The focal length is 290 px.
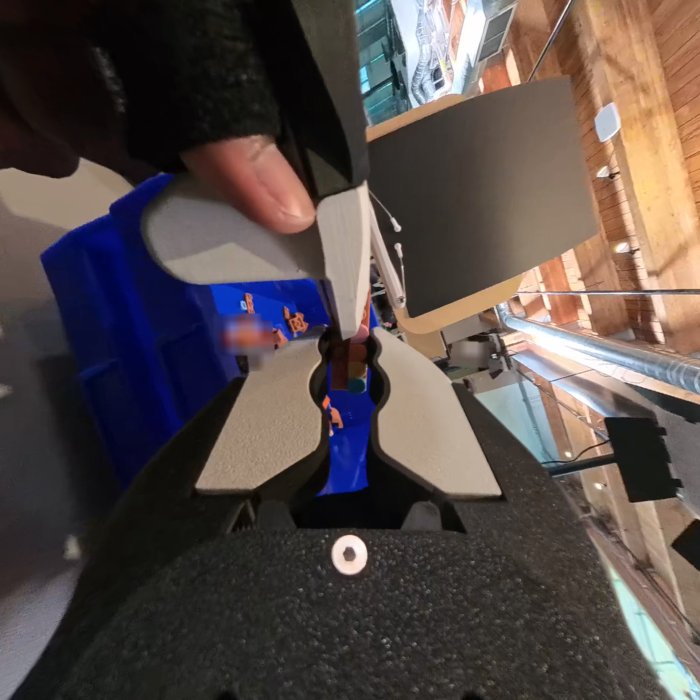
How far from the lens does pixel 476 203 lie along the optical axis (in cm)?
49.2

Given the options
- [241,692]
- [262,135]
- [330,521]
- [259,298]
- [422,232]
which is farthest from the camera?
[422,232]

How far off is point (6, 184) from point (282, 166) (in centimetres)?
20.5

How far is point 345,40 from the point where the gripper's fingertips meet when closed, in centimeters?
10.2

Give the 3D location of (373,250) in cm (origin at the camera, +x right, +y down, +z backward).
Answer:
(4.0, -16.8, -49.7)

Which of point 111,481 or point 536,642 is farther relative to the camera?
point 111,481

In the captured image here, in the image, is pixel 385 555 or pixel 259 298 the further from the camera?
pixel 259 298

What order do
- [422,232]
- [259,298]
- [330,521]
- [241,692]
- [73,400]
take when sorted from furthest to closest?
[422,232], [259,298], [73,400], [330,521], [241,692]

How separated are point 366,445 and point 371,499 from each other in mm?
208

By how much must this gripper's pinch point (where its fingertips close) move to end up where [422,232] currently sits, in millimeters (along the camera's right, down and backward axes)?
(122, -188, -345)

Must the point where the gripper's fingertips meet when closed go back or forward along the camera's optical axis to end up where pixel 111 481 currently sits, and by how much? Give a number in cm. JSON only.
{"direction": "forward", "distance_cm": 1.9}

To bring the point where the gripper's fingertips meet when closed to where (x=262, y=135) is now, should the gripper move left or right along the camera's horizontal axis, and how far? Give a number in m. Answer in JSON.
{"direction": "left", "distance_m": 0.018}

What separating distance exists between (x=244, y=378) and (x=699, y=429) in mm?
675

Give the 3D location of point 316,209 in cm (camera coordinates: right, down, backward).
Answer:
(-0.9, -3.6, -7.6)

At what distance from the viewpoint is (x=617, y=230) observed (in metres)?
3.488

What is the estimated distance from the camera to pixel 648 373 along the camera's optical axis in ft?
8.503

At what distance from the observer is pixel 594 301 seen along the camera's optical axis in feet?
12.828

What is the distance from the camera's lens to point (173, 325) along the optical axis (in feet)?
0.409

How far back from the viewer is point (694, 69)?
2206 millimetres

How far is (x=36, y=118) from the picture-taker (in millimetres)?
70

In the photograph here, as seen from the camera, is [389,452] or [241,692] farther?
[389,452]

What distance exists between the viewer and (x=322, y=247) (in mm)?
83

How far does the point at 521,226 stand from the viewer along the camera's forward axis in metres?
0.512

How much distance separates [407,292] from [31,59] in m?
0.475

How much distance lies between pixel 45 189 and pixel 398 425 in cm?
25.4

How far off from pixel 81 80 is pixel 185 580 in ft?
0.341

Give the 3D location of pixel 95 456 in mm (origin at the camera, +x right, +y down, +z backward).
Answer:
(-138, 58, -160)
